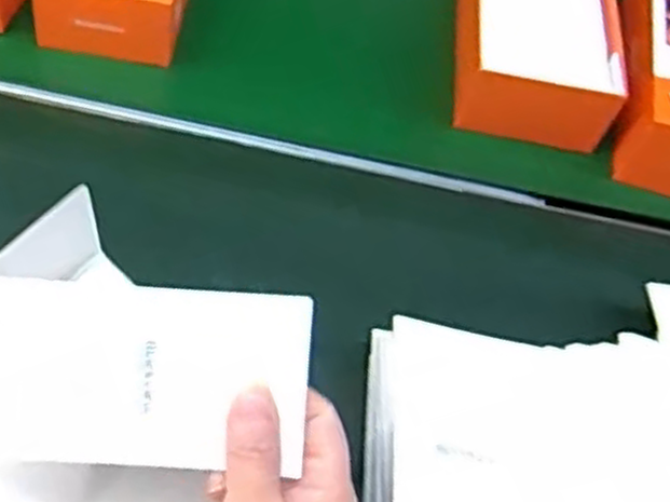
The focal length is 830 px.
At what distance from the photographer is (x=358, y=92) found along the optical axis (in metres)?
0.641

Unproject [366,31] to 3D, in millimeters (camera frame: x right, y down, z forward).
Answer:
(23, -172, 650)

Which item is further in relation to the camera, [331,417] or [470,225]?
[470,225]

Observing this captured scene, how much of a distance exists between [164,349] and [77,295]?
38 millimetres

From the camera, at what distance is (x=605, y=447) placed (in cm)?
38.9

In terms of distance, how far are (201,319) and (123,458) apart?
0.060 meters

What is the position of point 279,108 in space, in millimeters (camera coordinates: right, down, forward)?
(-43, -110, 639)

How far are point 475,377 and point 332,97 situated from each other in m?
0.306

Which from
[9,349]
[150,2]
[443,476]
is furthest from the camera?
[150,2]

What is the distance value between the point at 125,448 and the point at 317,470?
0.071 metres

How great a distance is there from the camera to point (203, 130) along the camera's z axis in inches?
20.08

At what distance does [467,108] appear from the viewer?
54.1 centimetres

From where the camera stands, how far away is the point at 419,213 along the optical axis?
1.643ft

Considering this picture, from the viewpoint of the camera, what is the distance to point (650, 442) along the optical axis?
388 millimetres

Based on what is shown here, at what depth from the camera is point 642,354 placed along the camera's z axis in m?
0.408

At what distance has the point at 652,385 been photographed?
400 millimetres

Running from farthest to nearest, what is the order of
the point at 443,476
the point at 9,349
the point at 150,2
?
the point at 150,2 → the point at 443,476 → the point at 9,349

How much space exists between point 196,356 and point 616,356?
0.664 feet

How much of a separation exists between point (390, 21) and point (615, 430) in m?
0.366

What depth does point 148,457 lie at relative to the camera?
12.16 inches

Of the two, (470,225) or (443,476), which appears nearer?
(443,476)

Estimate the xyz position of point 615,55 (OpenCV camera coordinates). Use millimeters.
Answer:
(169, -122, 540)

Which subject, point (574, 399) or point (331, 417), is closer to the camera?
point (331, 417)
